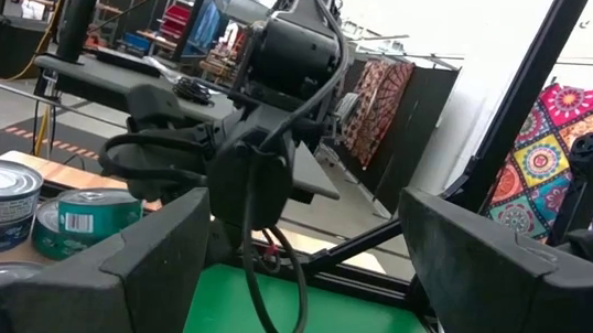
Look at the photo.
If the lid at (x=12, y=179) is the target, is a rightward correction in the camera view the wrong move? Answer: Yes
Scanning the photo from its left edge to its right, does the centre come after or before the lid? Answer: After
